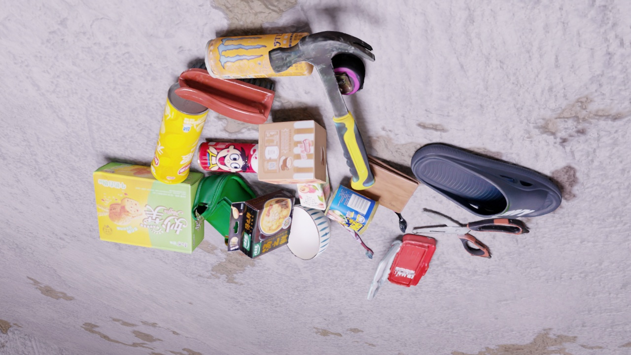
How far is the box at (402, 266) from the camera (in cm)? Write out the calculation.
Edges: (367, 299), (435, 239)
Actual size parallel to the image plane ≈ 20.5 cm
Size in the image = √((435 - 367)² + (299 - 239)²) = 91 px
Focal length ≈ 450 px
Distance from the camera = focal length · actual size / size in the image = 450 · 20.5 / 91 = 101.4 cm
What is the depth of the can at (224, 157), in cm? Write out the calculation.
Edges: (198, 156), (257, 157)
Actual size parallel to the image plane ≈ 10.7 cm
Size in the image = √((257 - 198)² + (157 - 156)²) = 59 px
Distance from the camera = focal length · actual size / size in the image = 450 · 10.7 / 59 = 81.6 cm
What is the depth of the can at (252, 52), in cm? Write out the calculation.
Edges: (206, 69), (311, 64)
Actual size parallel to the image plane ≈ 14.7 cm
Size in the image = √((311 - 206)² + (69 - 64)²) = 105 px
Distance from the camera = focal length · actual size / size in the image = 450 · 14.7 / 105 = 63.0 cm
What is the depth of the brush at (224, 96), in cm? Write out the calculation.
Edges: (178, 82), (270, 109)
Actual size parallel to the image plane ≈ 14.8 cm
Size in the image = √((270 - 178)² + (109 - 82)²) = 96 px
Distance from the camera = focal length · actual size / size in the image = 450 · 14.8 / 96 = 69.4 cm
